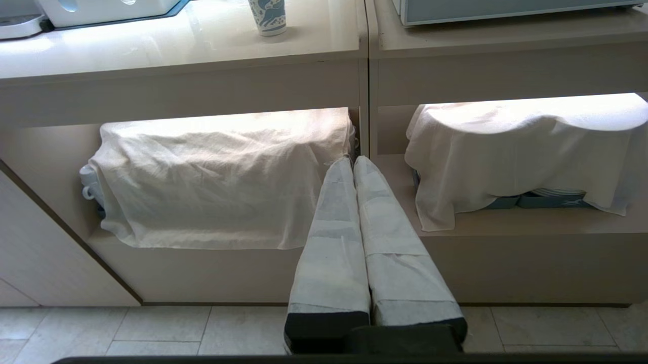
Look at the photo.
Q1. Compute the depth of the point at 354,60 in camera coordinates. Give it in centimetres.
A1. about 53.4 centimetres

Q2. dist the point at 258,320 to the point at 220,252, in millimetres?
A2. about 359 millimetres

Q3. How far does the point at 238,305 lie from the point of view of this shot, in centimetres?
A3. about 119.7 centimetres

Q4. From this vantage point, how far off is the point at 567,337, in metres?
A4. about 1.028 metres

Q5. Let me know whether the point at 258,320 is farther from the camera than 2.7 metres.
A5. no

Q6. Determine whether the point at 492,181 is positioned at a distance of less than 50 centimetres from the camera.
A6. no

